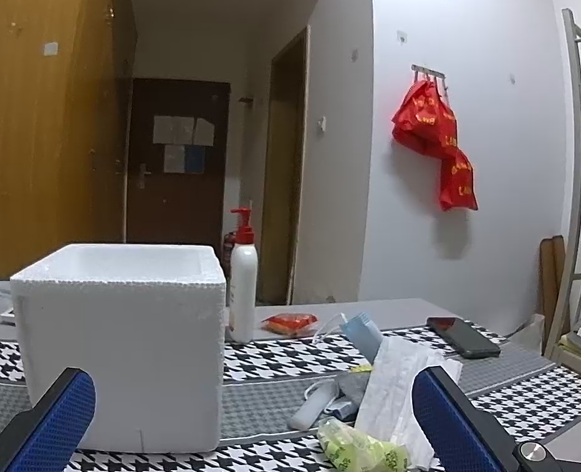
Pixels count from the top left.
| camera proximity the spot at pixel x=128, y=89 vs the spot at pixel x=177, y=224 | the spot at pixel x=128, y=89 |
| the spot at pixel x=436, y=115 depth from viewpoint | 1.52 meters |
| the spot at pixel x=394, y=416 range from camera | 0.33 meters |
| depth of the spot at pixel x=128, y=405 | 0.27 meters |
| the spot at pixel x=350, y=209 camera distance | 1.77 meters |
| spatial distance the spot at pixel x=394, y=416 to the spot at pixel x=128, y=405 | 0.24 meters |
